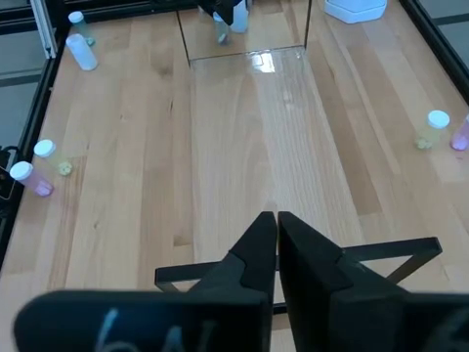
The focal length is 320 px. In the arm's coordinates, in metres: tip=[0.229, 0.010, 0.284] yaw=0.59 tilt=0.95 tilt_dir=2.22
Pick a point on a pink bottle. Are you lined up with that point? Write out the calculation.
Pink bottle: pixel (23, 174)
Spot straight below the gripper: (277, 334)
Gap right in the picture ≈ -0.333 m
Gap up in the picture ≈ 0.191 m
Picture right, in the arm's axes = (cos(yaw), sin(yaw)) = (cos(0.59), sin(0.59)) = (0.831, 0.556)
Picture up, in the arm's axes = (-sin(yaw), cos(yaw)) = (-0.556, 0.831)
Move = gap right * picture right + gap up * picture up = -0.333 * (0.831, 0.556) + 0.191 * (-0.556, 0.831) = (-0.383, -0.026) m
New position = tip + move = (0.229, 0.010) + (-0.383, -0.026) = (-0.154, -0.016) m
Distance to move = sqrt((-0.383)^2 + (-0.026)^2) = 0.384 m
Lined up (within 0.02 m)? 0.384 >= 0.02, so no
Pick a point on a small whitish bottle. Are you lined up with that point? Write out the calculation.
Small whitish bottle: pixel (430, 133)
Spot straight below the gripper: (277, 334)
Gap right in the picture ≈ 0.228 m
Gap up in the picture ≈ 0.245 m
Picture right, in the arm's axes = (cos(yaw), sin(yaw)) = (cos(0.59), sin(0.59)) = (0.831, 0.556)
Picture up, in the arm's axes = (-sin(yaw), cos(yaw)) = (-0.556, 0.831)
Move = gap right * picture right + gap up * picture up = 0.228 * (0.831, 0.556) + 0.245 * (-0.556, 0.831) = (0.053, 0.330) m
New position = tip + move = (0.229, 0.010) + (0.053, 0.330) = (0.282, 0.340) m
Distance to move = sqrt(0.053^2 + 0.330^2) = 0.334 m
Lined up (within 0.02 m)? 0.334 >= 0.02, so no
